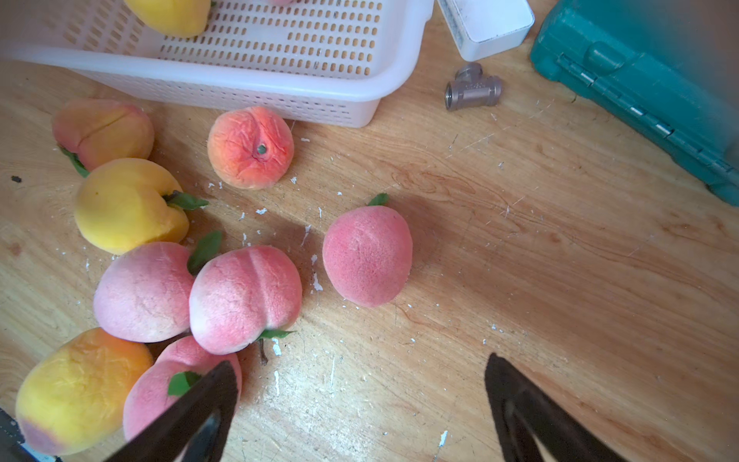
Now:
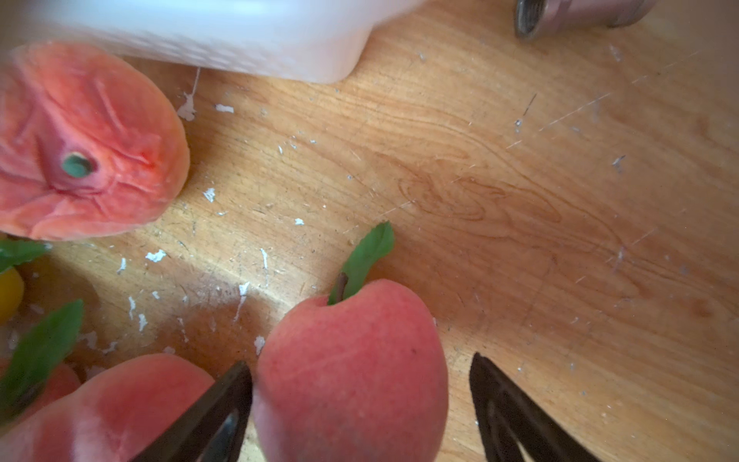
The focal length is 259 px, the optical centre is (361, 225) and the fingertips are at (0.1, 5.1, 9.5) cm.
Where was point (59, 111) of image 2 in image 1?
[263, 128]
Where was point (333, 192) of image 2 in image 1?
[358, 179]
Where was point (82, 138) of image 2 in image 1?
[267, 138]
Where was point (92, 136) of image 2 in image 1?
[270, 138]
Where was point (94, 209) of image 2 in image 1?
[262, 167]
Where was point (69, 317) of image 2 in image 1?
[216, 237]
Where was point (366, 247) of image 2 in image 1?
[374, 201]
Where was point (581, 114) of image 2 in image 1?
[480, 143]
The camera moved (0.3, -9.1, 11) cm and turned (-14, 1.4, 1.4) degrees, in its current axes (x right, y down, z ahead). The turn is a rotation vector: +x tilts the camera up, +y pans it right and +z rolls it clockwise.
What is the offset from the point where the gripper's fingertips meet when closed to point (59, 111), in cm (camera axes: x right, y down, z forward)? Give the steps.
Same point in image 1: (263, 128)
Lens distortion: small
Without the rotation = (263, 128) rotated by (14, -1.4, -1.4) degrees = (238, 48)
Parallax in x = 238 - 59 = 179 px
Pixels from centre = 238 - 361 = -123 px
Depth = (focal length × move right - pixels from centre × move ahead) / parallax = (259 × 0.3 - (-123) × 11) / 179 = (77.7 - (-1353)) / 179 = 1430.7 / 179 = 8.0 cm
Right of the camera ≈ -9.4 cm
Down from the camera ≈ -3.3 cm
From the fingertips = (right, down, depth) - fingertips = (-9.4, -3.3, 8.0) - (0.1, 5.1, 9.5) = (-9.5, -8.4, -1.5) cm
Between the fingers? no
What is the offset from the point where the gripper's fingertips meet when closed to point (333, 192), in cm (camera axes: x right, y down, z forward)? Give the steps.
Same point in image 1: (358, 179)
Lens distortion: small
Without the rotation = (358, 179) rotated by (14, -1.4, -1.4) degrees = (349, 109)
Parallax in y = 109 - 192 = -83 px
Pixels from centre = 109 - 225 = -116 px
Depth = (focal length × move down - pixels from centre × move ahead) / parallax = (259 × (-9.1) - (-116) × 11) / (-83) = (-2356.9 - (-1276)) / (-83) = -1080.9 / (-83) = 13.0 cm
Right of the camera ≈ -1.4 cm
Down from the camera ≈ -1.5 cm
From the fingertips = (right, down, depth) - fingertips = (-1.4, -1.5, 13.0) - (0.1, 5.1, 9.5) = (-1.5, -6.6, 3.5) cm
Between the fingers? no
